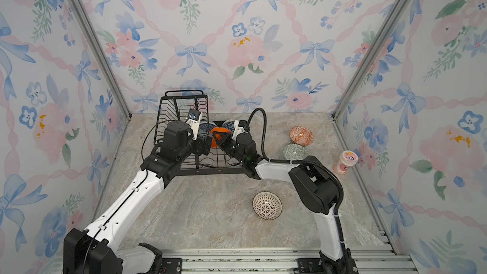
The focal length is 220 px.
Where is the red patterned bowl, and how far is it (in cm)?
(301, 135), 111.4 cm
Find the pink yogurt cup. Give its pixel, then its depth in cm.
(347, 158), 91.8 cm
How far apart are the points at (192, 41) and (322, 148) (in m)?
0.794
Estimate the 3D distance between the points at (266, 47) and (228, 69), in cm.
19.3
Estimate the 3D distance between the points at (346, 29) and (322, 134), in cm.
49.3
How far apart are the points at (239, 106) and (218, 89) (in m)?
0.161
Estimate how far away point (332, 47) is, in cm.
95.5
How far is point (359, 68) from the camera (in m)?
1.016
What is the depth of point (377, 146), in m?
0.954
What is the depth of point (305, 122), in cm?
119.6
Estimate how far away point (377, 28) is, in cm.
89.1
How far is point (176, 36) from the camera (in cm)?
93.1
